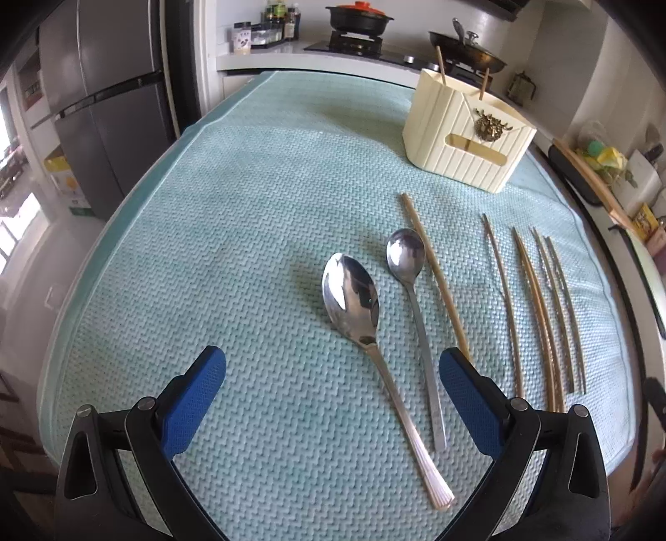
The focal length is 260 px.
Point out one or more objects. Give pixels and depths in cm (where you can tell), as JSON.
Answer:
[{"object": "cream utensil holder", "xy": [466, 133], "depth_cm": 25.5}, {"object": "smaller spoon", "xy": [406, 254], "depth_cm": 20.8}, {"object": "fridge", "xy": [104, 96]}, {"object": "large spoon", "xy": [354, 300], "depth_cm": 17.6}, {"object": "teal mat", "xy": [233, 233], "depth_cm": 22.0}]

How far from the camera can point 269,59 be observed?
0.53m

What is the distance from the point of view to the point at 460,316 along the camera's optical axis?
199 millimetres

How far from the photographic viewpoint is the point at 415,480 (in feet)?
0.41

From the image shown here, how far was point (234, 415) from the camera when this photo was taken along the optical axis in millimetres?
141

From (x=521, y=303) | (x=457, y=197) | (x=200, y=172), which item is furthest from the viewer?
(x=457, y=197)

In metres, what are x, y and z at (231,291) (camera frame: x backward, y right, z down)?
(-0.188, -0.077, 0.012)

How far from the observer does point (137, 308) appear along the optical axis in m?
0.17

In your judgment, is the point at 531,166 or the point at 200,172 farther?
the point at 531,166

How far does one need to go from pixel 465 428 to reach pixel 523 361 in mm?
94

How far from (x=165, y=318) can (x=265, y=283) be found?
3.43 inches

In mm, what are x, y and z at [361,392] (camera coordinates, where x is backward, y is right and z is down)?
(-160, 20, 79)

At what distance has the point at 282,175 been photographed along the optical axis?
0.27 meters

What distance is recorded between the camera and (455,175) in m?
0.31

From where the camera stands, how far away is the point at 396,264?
8.26 inches

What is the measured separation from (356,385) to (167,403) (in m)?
0.12

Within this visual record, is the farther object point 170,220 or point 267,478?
point 170,220

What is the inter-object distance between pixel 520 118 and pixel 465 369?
0.40 m
